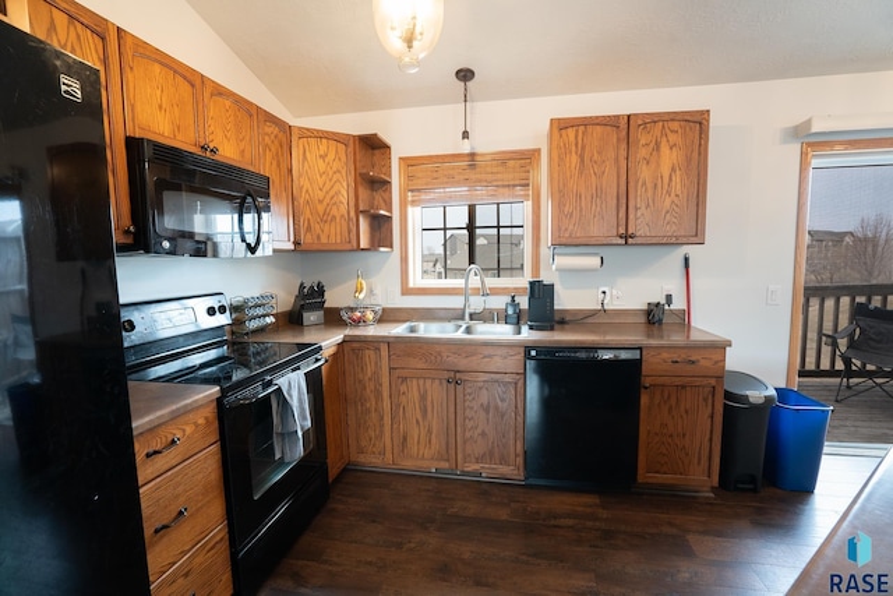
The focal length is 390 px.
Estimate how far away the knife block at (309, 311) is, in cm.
281.1
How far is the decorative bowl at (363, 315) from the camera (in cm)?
269.7
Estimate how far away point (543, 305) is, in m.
2.463
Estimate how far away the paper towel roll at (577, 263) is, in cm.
256.1
